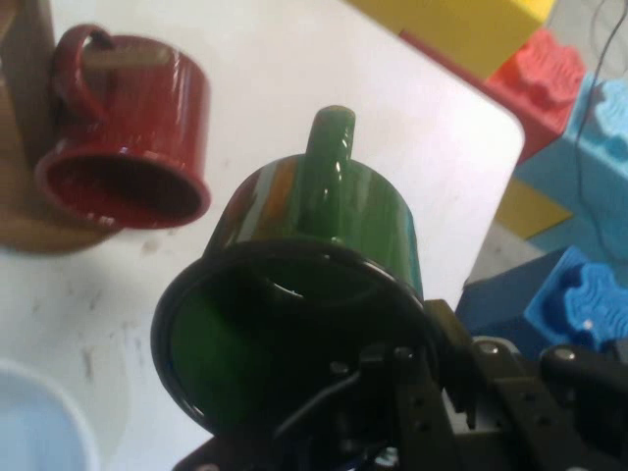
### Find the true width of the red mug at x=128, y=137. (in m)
It's about 0.079 m across.

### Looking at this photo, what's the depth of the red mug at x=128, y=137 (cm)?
Roughly 31.7 cm from the viewpoint.

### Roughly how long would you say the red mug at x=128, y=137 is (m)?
That's around 0.120 m.

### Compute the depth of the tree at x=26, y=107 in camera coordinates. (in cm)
The camera is 32.5 cm from the tree at x=26, y=107.

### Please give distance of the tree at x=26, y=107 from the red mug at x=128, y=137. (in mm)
61 mm

